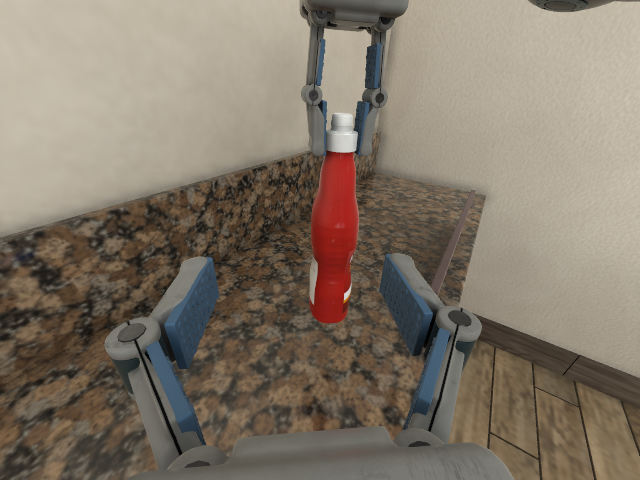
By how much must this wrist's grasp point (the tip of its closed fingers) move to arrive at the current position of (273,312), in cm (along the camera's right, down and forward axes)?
(-7.3, 10.8, 32.9)

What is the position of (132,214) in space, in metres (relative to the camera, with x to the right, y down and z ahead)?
(-0.289, -0.039, 0.405)

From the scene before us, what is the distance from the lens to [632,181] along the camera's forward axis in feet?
2.676

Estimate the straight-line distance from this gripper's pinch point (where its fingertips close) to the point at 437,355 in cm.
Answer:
7.2

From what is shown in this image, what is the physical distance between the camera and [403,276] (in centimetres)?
11.9

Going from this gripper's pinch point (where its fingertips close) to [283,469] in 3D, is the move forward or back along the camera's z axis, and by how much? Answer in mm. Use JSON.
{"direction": "back", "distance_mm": 89}

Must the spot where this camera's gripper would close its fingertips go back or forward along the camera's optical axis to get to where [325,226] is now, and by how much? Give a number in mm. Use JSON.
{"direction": "forward", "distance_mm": 113}

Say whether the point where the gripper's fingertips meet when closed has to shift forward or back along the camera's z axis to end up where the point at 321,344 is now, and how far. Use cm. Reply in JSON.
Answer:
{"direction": "forward", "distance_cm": 27.6}

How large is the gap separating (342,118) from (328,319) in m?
0.213

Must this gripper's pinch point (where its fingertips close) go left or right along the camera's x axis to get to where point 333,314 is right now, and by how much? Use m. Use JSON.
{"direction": "right", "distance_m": 0.025}

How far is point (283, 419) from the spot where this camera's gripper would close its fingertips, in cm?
27.0

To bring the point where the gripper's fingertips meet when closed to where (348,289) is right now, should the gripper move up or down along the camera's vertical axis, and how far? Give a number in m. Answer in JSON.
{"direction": "down", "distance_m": 0.036}

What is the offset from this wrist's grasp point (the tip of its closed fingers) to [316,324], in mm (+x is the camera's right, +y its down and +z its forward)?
(3, 123, 310)

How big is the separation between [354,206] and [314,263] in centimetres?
8.0

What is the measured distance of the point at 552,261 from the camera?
101.6 cm

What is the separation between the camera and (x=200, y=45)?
43.3cm

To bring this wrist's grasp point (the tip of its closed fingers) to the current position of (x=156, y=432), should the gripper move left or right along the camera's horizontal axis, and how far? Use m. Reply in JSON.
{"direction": "left", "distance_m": 0.032}

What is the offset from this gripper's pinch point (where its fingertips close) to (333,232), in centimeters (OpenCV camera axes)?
(2.2, -2.7, 11.3)

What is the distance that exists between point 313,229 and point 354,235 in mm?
41

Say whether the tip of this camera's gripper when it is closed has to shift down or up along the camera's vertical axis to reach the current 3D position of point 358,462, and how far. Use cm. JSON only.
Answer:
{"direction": "down", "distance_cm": 1.9}
